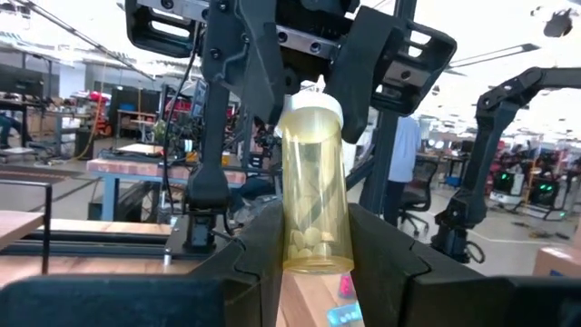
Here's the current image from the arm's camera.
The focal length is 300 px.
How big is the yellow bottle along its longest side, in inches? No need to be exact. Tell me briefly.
Somewhere around 3 inches.
